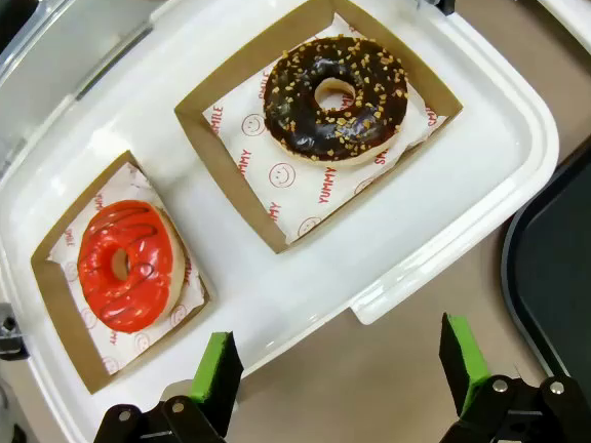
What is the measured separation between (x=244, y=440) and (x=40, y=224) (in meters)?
0.279

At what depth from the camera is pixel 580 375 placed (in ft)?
0.617

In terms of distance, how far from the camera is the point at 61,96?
28.8cm

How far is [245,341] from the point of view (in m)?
0.243

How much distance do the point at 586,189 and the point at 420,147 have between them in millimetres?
128

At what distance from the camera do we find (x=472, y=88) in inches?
8.76

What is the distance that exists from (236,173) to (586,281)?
0.255 meters

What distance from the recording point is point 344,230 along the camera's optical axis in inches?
9.34

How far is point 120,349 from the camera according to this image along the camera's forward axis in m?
0.266

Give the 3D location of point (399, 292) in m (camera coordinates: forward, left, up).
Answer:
(0.206, -0.060, -0.041)

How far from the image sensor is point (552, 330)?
19.9 centimetres

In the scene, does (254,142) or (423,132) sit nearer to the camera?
(423,132)

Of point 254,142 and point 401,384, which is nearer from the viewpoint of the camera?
point 401,384

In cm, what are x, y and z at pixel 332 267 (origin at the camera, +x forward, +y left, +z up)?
(23.6, -2.4, -2.9)

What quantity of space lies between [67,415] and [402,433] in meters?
0.281

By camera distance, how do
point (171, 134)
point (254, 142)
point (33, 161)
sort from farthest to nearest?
point (33, 161), point (171, 134), point (254, 142)

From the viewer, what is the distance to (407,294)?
0.206m

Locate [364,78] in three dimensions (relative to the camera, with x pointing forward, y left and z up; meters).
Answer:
(0.215, -0.042, 0.088)

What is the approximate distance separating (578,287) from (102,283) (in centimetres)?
33.0

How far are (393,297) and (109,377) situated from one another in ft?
0.756

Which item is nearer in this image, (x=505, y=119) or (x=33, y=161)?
(x=505, y=119)

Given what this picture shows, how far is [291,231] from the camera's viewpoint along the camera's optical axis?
24.2cm

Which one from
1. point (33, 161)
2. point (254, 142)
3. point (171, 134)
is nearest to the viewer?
point (254, 142)
